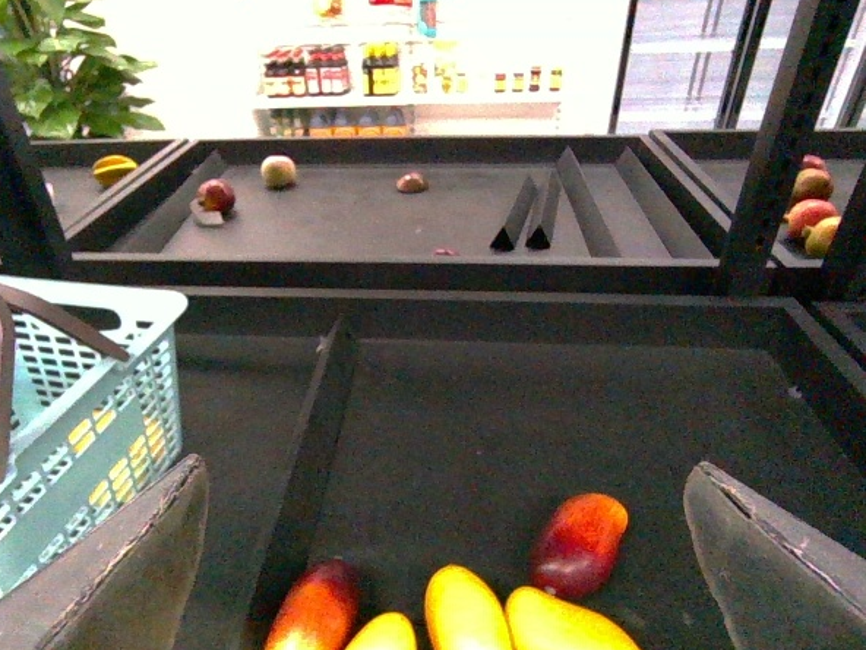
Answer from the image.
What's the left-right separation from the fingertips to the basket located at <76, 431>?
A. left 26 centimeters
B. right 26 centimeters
A

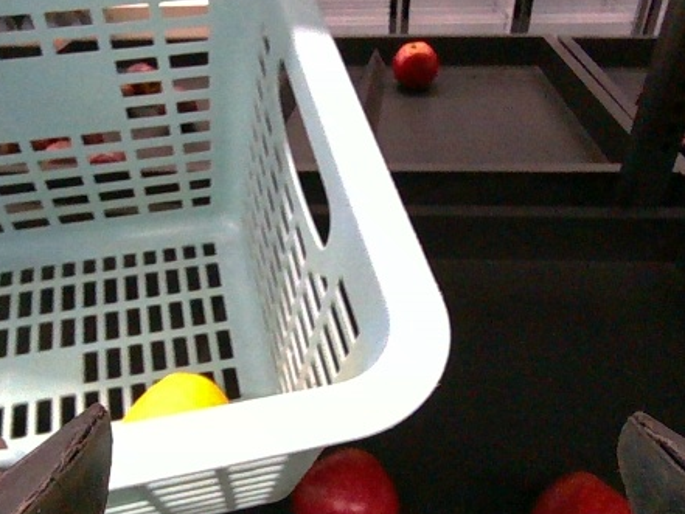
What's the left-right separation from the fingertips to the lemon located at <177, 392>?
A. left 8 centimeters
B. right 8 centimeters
A

